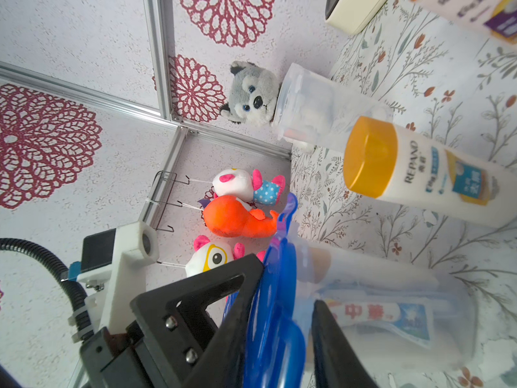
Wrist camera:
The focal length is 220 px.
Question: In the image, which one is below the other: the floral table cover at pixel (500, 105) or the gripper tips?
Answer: The gripper tips.

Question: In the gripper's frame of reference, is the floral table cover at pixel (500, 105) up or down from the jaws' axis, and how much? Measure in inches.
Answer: 2.7 up

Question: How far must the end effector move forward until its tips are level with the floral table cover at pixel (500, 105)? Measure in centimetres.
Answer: 11.2

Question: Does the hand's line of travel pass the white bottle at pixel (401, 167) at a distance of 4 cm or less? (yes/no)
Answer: No.

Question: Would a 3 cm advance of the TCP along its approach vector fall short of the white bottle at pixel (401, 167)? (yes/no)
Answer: Yes.

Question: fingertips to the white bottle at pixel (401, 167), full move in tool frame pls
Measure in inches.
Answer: 2.5 to the right, 1.8 up, 1.9 forward

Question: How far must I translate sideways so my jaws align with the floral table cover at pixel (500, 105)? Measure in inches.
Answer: 6.6 to the right

